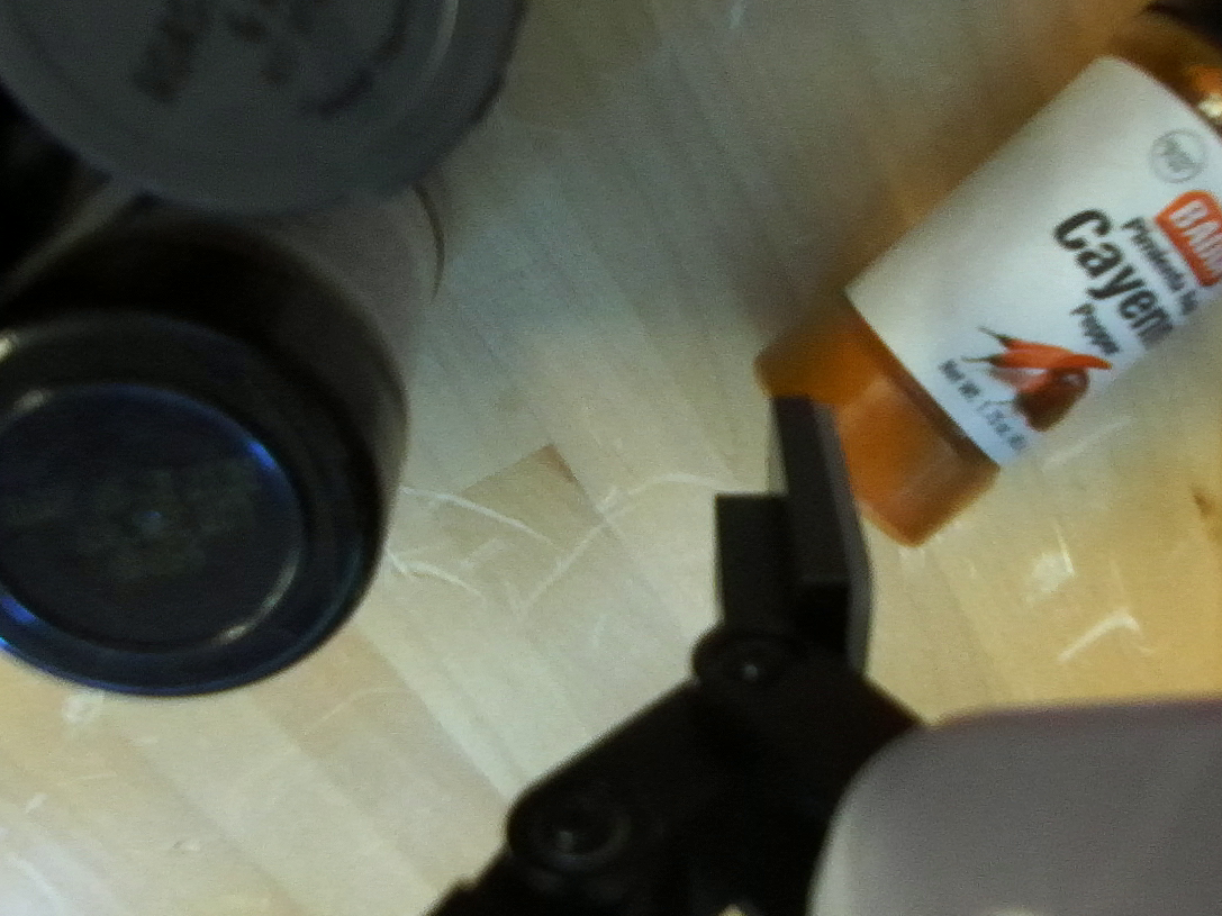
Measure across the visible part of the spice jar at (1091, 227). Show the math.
True size ≈ 4.0 cm
Edge pixels: (1013, 138), (1176, 325)
Apparent size = √((1176 − 1013)² + (325 − 138)²) = 248 px
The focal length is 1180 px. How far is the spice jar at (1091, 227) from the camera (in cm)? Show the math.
Distance = focal length × true size ÷ apparent size = 1180 × 4.0 ÷ 248 = 19.0 cm
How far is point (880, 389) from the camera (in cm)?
19.3
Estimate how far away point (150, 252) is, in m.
0.111
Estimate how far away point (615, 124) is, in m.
0.208
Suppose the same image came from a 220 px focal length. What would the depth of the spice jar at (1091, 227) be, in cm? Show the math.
Distance = focal length × true size ÷ apparent size = 220 × 4.0 ÷ 248 = 3.5 cm
